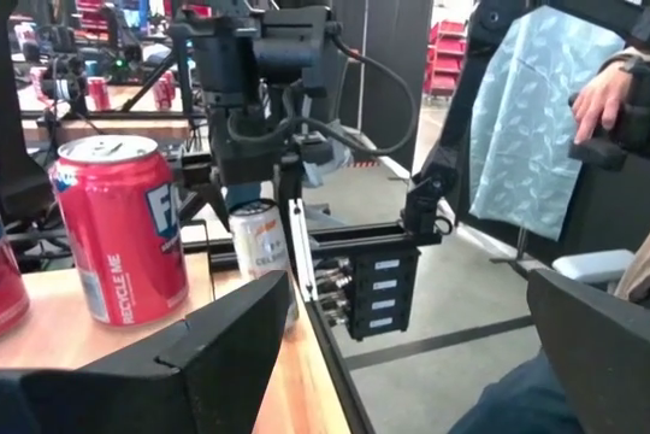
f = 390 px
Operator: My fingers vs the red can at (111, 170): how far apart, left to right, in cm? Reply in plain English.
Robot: Should be 17 cm left.
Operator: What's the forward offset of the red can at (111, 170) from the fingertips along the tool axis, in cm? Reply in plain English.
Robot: About 13 cm along the axis.
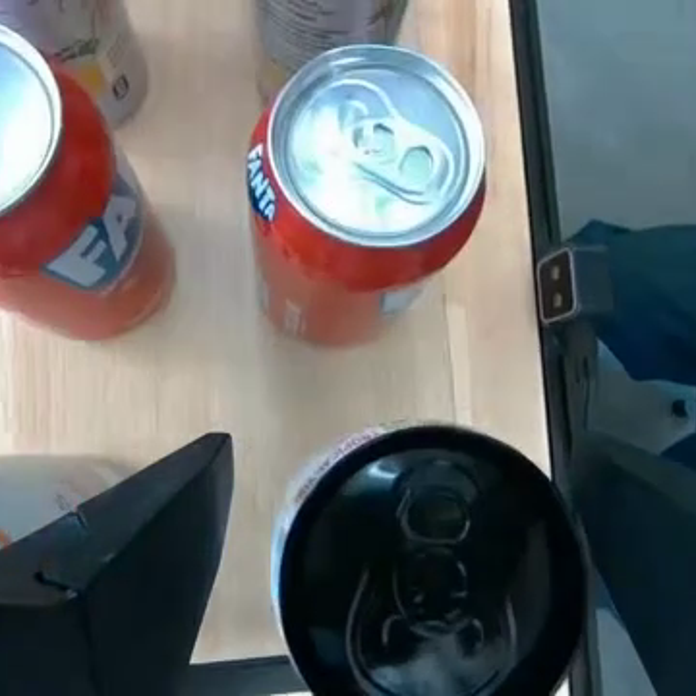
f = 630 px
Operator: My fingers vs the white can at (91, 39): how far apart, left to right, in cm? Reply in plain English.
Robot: Should be 10 cm left.
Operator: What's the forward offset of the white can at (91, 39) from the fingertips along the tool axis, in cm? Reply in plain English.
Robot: About 15 cm along the axis.
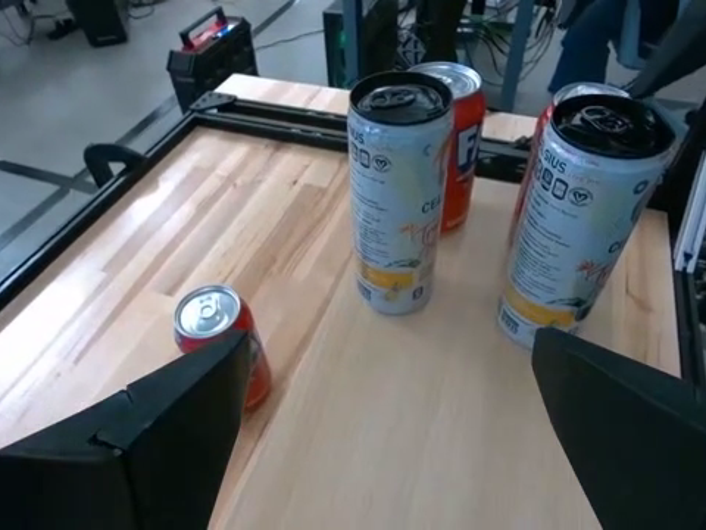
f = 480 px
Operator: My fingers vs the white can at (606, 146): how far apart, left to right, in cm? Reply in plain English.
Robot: Should be 10 cm right.
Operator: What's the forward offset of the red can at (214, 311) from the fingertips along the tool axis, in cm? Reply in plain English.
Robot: About 26 cm along the axis.
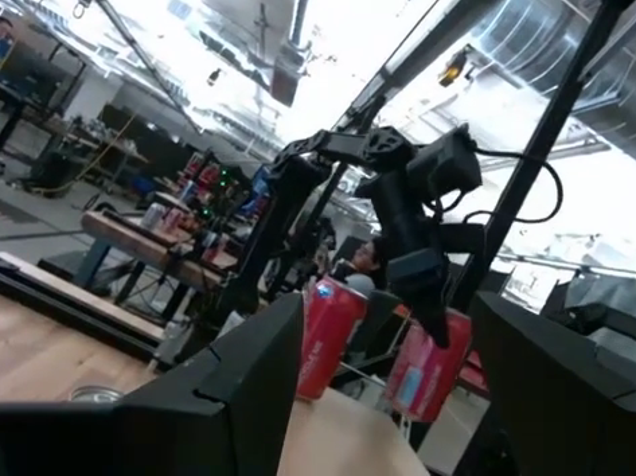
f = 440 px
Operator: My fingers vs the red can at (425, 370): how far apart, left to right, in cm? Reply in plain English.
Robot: Should be 7 cm right.
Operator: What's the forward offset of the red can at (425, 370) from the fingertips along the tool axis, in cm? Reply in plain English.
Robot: About 29 cm along the axis.
